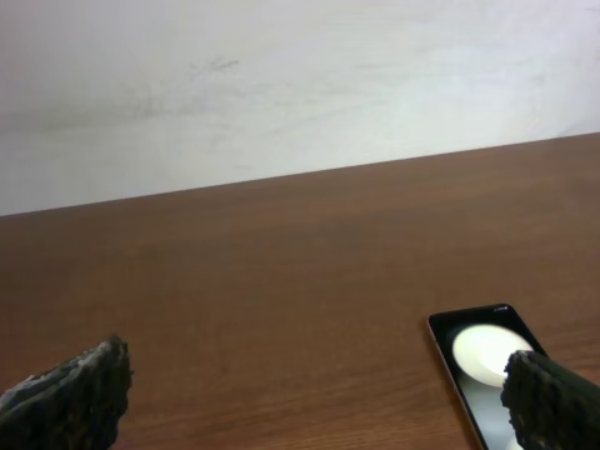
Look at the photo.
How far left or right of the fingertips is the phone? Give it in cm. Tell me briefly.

Roughly 12 cm right for the phone.

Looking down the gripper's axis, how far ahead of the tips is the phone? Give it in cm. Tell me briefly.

Still 17 cm.

